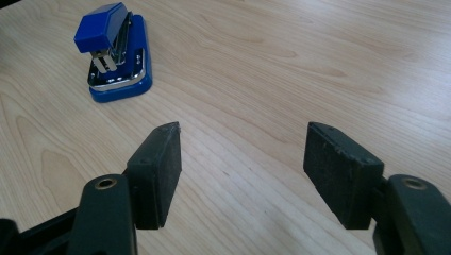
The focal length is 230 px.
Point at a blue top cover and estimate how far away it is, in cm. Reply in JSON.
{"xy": [102, 21], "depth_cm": 18.8}
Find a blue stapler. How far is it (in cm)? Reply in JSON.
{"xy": [110, 35], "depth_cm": 18.7}
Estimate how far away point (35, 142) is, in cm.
19.5
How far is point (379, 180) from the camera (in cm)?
6.8
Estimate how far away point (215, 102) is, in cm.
20.5
